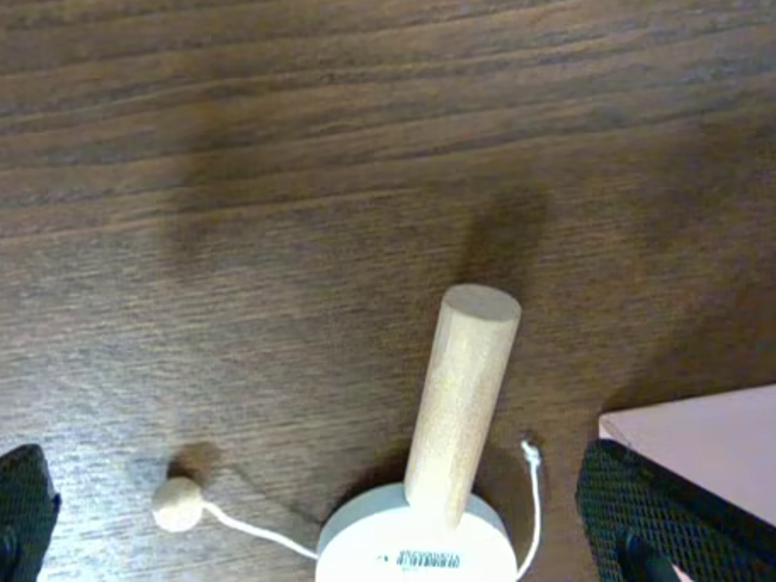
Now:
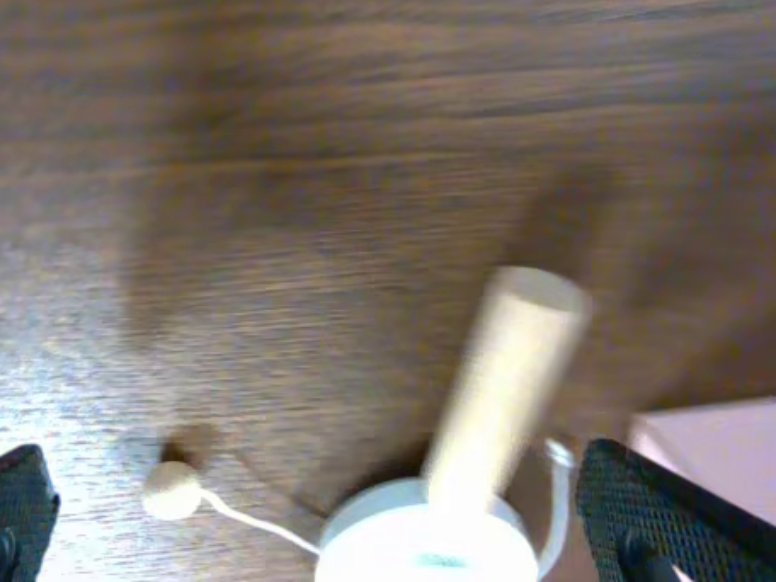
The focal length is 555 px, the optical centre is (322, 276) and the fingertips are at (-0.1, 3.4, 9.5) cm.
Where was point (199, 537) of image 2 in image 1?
[208, 549]
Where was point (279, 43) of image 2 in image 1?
[240, 110]
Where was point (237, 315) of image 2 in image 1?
[224, 343]
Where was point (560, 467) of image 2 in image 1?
[533, 466]
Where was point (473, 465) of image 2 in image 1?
[441, 467]
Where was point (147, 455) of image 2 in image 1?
[155, 473]
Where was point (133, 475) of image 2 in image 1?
[144, 493]
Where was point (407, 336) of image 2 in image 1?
[376, 352]
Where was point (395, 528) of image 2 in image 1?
[383, 530]
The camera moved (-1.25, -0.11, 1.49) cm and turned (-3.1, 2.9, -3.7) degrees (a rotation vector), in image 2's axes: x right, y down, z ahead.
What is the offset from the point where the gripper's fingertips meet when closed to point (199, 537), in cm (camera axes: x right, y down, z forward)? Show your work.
In image 1: (208, 549)
Lens distortion: small
With the camera's turn undone = (208, 549) rotated by (3.1, -2.9, 3.7) degrees = (165, 507)
Parallax in x = 165 - 199 = -34 px
Pixels from centre = 165 - 322 = -157 px
Depth = (focal length * move right - pixels from centre * move ahead) / parallax = (555 * (-1.25) - (-157) * 1.49) / (-34) = (-693.75 - (-233.93)) / (-34) = -459.82 / (-34) = 13.5 cm
Right of the camera = (x - centre x) * depth / focal length = (199 - 322) * 13.5 / 555 = -3.0 cm
Down from the camera = (y - centre y) * depth / focal length = (537 - 276) * 13.5 / 555 = 6.3 cm
From the fingertips = (right, down, depth) - fingertips = (-3.0, 6.3, 13.5) - (-0.1, 3.4, 9.5) = (-2.9, 2.9, 4.0) cm
Between the fingers? no
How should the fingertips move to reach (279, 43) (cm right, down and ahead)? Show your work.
In image 1: (240, 110)
Lens distortion: small
With the camera's turn undone = (240, 110) rotated by (3.1, -2.9, 3.7) degrees = (222, 69)
Parallax in x = 222 - 279 = -57 px
Pixels from centre = 222 - 322 = -100 px
Depth = (focal length * move right - pixels from centre * move ahead) / parallax = (555 * (-1.25) - (-100) * 1.49) / (-57) = (-693.75 - (-149)) / (-57) = -544.75 / (-57) = 9.6 cm
Right of the camera = (x - centre x) * depth / focal length = (279 - 322) * 9.6 / 555 = -0.7 cm
Down from the camera = (y - centre y) * depth / focal length = (43 - 276) * 9.6 / 555 = -4.0 cm
From the fingertips = (right, down, depth) - fingertips = (-0.7, -4.0, 9.6) - (-0.1, 3.4, 9.5) = (-0.6, -7.4, 0.1) cm
Between the fingers? no
